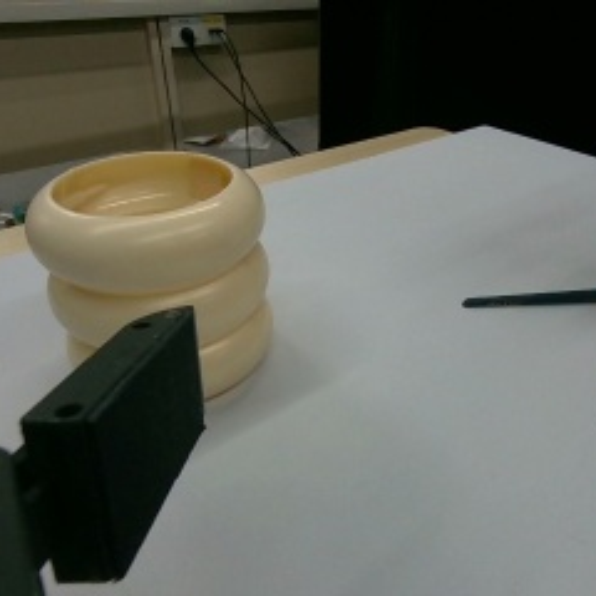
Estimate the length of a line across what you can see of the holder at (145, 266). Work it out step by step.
True span ≈ 9.6 cm
Edge pixels: (49, 284), (267, 269)
Span in pixels = sqrt((267 - 49)^2 + (284 - 269)^2) = 219 px
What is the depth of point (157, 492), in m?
0.08
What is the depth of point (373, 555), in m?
0.20
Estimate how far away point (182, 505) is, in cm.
21.7
